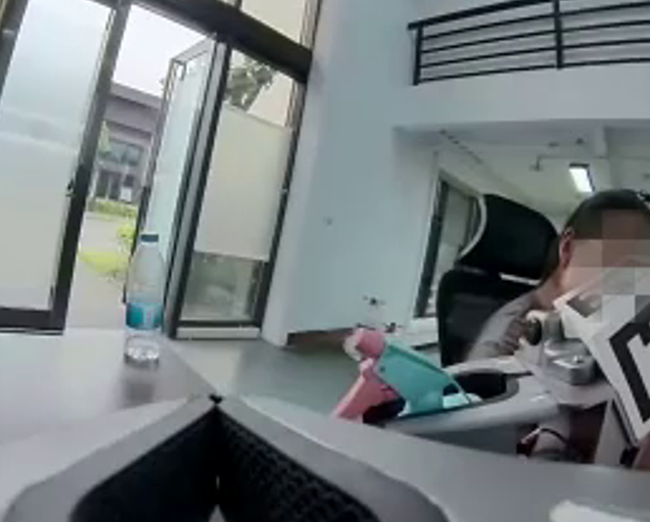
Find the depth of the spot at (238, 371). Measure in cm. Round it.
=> Roughly 254 centimeters.
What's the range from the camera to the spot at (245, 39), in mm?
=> Roughly 2688 millimeters.
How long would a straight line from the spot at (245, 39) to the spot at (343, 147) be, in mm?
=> Roughly 1316 millimeters.
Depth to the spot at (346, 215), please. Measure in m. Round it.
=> Roughly 3.66 meters.
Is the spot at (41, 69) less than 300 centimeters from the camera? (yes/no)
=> Yes.
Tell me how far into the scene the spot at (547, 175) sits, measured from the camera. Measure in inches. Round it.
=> Roughly 210 inches.
